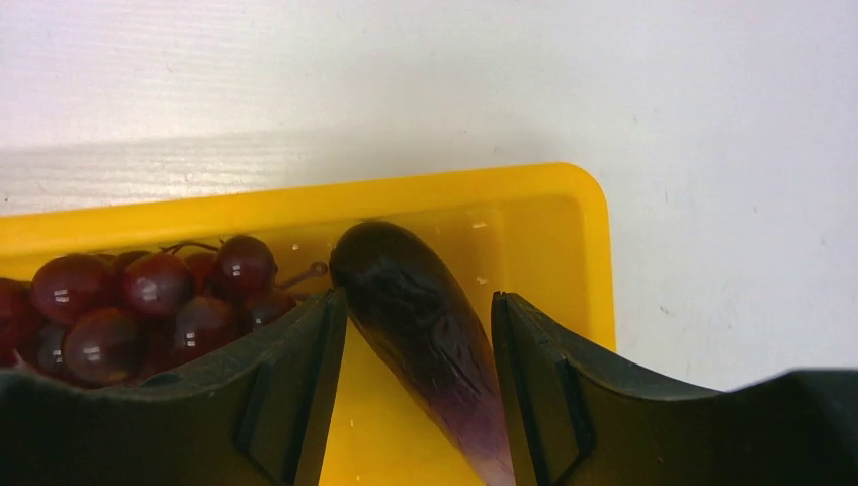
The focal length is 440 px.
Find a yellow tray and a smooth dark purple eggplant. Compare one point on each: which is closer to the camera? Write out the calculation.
Yellow tray: pixel (510, 222), depth: about 20.3 cm
Smooth dark purple eggplant: pixel (415, 319), depth: about 14.5 cm
Compare the depths: 14.5 < 20.3
Closer to the camera: smooth dark purple eggplant
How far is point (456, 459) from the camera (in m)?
0.21
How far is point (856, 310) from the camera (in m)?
0.27
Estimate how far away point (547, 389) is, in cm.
8.4
